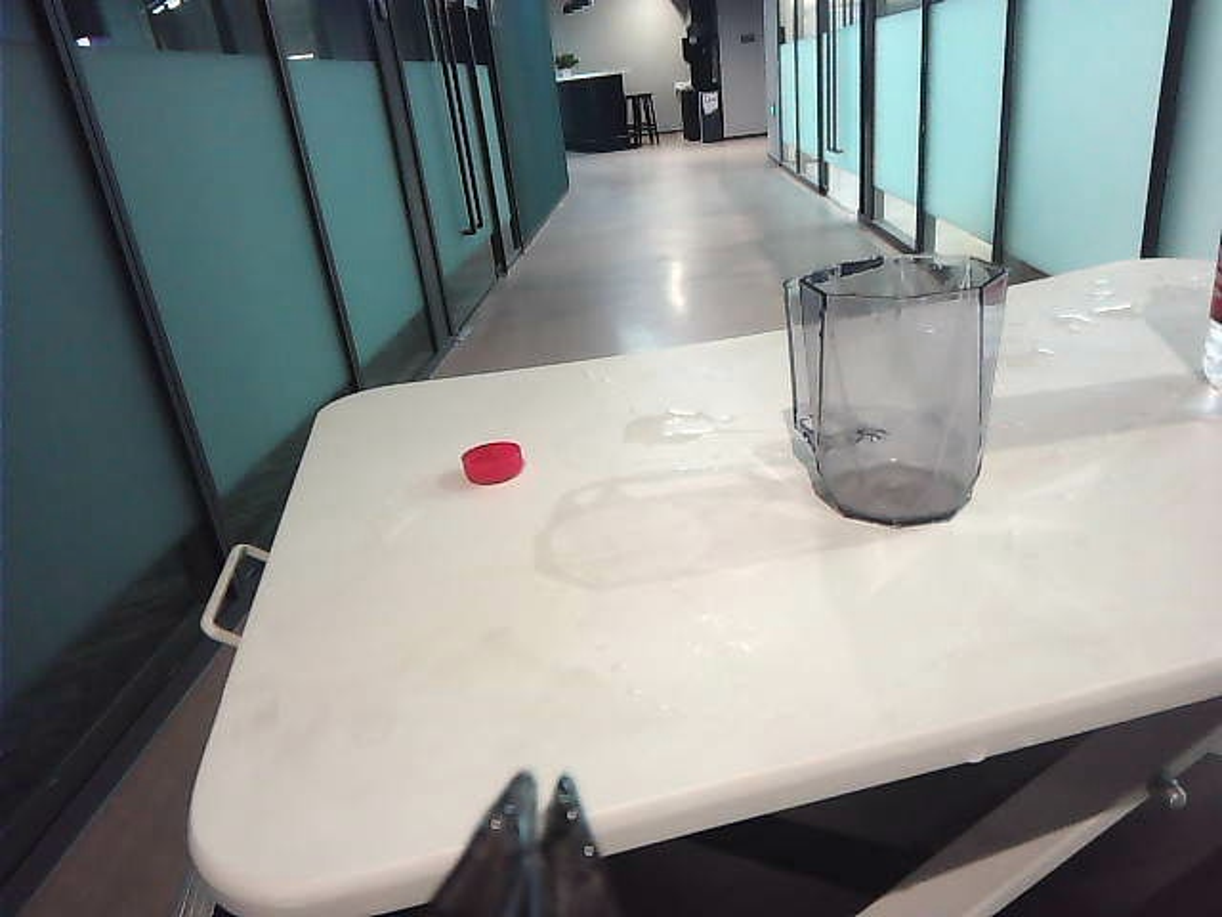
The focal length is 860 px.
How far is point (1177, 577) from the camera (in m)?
0.32
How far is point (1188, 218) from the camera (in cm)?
197.2
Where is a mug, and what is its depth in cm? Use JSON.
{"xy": [896, 392], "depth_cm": 35.0}
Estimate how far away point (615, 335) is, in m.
3.38
